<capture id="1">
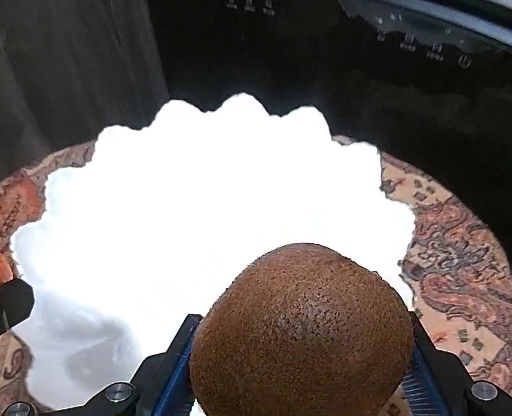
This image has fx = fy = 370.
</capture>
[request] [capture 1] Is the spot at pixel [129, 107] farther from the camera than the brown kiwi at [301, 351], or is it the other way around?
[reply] spot at pixel [129, 107]
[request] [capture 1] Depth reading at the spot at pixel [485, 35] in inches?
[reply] 9.7
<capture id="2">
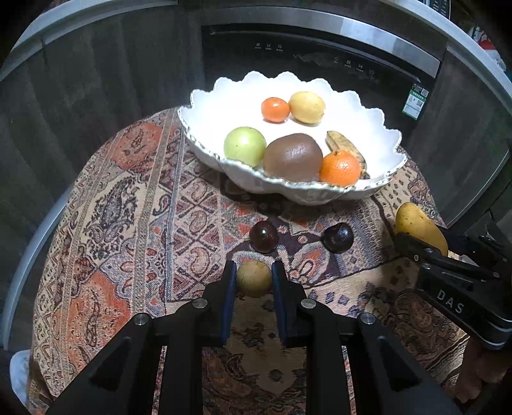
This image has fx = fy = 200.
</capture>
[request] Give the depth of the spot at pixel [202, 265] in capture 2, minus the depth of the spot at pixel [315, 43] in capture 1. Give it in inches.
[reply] -8.1
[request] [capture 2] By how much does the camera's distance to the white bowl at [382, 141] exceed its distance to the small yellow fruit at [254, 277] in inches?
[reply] 4.3
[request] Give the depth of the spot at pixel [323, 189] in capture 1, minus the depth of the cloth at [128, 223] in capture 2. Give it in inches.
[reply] 4.0
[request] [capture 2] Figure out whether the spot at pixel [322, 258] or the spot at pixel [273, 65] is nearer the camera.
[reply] spot at pixel [322, 258]
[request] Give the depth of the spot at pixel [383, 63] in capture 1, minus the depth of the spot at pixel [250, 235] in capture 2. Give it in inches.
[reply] 6.5
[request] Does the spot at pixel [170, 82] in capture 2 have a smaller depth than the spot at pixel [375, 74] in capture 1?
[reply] No.
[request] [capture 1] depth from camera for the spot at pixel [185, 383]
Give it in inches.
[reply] 3.6
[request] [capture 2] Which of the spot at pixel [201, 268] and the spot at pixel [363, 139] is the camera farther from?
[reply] spot at pixel [363, 139]
